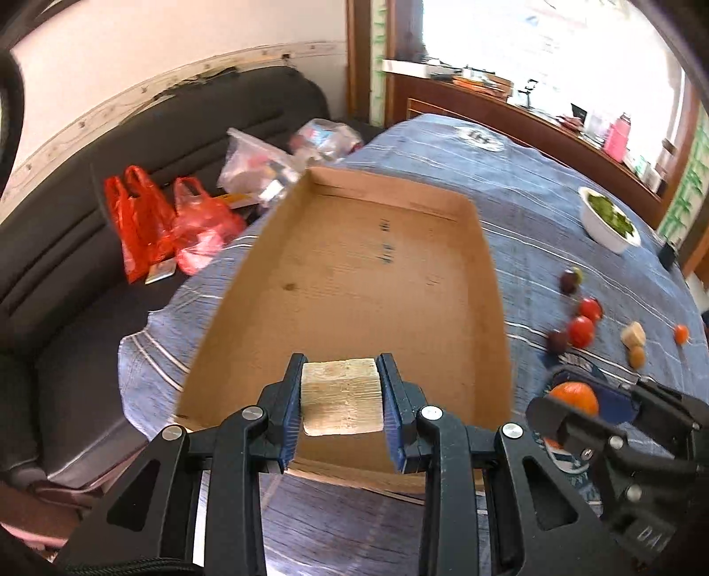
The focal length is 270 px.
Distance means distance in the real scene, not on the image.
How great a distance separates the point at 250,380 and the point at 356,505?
4.54 inches

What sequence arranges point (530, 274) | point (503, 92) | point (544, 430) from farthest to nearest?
point (503, 92), point (530, 274), point (544, 430)

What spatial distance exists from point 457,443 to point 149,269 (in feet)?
3.101

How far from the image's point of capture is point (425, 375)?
0.192 meters

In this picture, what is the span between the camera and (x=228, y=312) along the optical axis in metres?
0.189

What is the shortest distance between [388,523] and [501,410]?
107 millimetres

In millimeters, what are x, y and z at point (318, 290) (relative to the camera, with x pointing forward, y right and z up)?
(237, -20, 0)

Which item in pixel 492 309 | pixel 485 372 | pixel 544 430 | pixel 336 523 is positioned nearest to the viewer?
pixel 544 430

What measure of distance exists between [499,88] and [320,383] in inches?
46.06

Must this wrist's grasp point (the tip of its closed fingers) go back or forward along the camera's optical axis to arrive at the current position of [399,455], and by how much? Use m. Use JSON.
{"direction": "back", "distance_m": 0.059}

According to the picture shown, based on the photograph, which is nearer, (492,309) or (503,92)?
(492,309)

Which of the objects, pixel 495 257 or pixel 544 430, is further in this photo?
pixel 495 257

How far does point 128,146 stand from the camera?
24.65 inches

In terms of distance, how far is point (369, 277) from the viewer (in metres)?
0.250

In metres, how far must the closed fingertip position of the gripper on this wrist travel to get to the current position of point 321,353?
0.073

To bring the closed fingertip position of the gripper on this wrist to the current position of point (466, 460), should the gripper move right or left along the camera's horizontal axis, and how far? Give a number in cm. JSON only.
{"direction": "right", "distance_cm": 3.4}

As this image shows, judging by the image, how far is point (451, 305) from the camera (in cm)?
23.4

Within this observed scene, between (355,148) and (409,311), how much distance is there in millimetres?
857

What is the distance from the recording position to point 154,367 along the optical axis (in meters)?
0.179

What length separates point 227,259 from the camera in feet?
0.895

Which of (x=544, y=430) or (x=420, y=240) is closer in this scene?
(x=544, y=430)

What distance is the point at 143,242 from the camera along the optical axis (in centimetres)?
71.2

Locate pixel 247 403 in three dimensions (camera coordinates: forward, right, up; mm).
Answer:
(173, -66, -79)

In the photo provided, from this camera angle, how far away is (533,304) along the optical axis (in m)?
0.238

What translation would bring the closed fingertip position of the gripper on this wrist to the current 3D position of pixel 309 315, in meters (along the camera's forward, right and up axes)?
(0.091, -0.026, 0.014)

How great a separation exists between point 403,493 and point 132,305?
2.804 feet

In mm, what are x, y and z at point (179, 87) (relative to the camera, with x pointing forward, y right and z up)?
(741, -668, 840)
